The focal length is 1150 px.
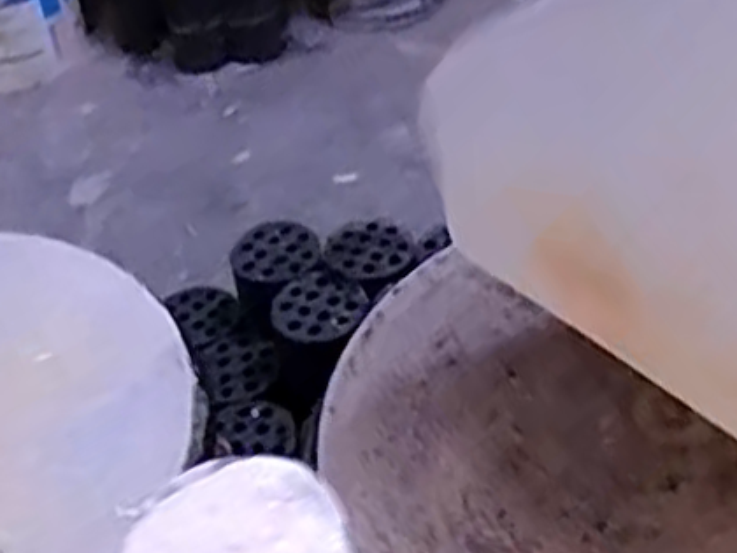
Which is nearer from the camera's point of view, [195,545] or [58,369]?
[195,545]

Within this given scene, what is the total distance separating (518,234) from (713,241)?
0.094 metres

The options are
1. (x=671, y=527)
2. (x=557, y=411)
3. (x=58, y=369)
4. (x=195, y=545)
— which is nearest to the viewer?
(x=195, y=545)

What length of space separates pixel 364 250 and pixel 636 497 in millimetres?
750

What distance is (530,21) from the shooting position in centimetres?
48.6

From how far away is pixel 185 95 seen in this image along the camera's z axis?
7.871 feet

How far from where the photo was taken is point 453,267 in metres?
0.742

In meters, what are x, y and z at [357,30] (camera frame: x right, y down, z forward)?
(-0.026, -0.586, 2.780)

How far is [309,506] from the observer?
489mm

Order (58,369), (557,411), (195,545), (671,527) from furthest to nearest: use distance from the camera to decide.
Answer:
(58,369), (557,411), (671,527), (195,545)

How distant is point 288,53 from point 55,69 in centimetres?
57.9

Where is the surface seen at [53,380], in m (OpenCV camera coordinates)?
(-0.195, 0.065, 0.711)

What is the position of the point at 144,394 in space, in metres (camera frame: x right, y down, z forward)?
(-0.137, 0.073, 0.704)

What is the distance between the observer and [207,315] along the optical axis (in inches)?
53.74

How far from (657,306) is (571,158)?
7.4 cm

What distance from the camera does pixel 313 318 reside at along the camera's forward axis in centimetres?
122.0

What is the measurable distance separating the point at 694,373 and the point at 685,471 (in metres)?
0.126

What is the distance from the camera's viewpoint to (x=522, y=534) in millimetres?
577

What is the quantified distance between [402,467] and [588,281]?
0.164 metres

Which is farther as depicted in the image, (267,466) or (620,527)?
(620,527)

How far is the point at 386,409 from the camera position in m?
0.655

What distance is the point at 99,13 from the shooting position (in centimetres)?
282.5
